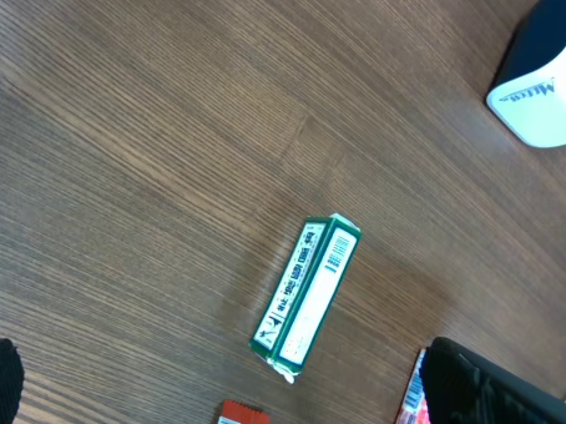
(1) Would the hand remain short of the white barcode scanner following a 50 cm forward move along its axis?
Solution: no
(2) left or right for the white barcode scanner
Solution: right
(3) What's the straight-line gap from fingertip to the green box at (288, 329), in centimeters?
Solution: approximately 14.9 cm
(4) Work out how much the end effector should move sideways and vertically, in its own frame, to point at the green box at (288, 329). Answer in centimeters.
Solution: 3.8 cm to the right, 9.0 cm down
